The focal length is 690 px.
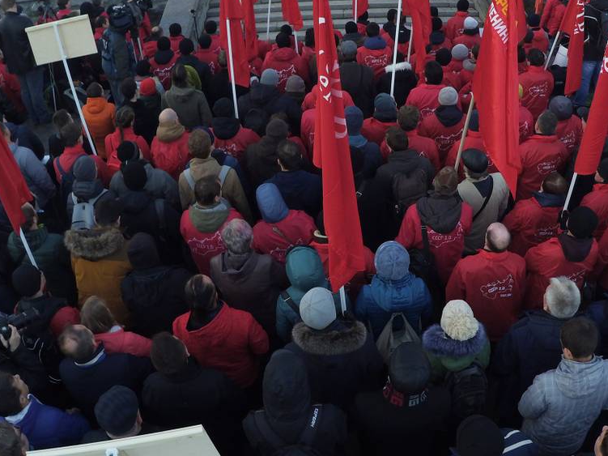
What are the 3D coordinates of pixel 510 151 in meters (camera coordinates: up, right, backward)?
(0.56, 1.52, -4.91)

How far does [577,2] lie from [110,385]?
6147 millimetres

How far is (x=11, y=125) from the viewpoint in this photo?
26.3 feet

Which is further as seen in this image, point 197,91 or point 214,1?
point 214,1

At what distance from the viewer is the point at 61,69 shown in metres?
12.1

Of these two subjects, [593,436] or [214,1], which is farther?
[214,1]

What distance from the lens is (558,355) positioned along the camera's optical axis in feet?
13.4

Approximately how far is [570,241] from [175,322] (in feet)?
8.79

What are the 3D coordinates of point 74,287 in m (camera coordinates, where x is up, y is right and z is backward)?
(-0.47, -1.86, -6.05)

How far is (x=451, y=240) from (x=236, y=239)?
5.24 feet

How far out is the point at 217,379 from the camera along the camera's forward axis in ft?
13.2

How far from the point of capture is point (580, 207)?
4.69 metres

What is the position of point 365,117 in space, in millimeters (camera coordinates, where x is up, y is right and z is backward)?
(1364, 757, -8337)

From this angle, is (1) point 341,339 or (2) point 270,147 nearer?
(1) point 341,339

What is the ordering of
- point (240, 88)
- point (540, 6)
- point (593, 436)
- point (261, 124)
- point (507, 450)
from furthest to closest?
point (540, 6) → point (240, 88) → point (261, 124) → point (593, 436) → point (507, 450)

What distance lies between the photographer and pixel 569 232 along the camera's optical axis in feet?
15.3

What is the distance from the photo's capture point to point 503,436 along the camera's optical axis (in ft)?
11.1

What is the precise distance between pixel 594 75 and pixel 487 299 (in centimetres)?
528

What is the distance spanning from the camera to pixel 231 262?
484cm

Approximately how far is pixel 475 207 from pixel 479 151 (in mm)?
487

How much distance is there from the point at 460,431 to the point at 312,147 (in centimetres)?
401

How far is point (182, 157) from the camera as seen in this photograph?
6597 mm

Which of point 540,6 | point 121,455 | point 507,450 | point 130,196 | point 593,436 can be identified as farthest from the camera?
point 540,6
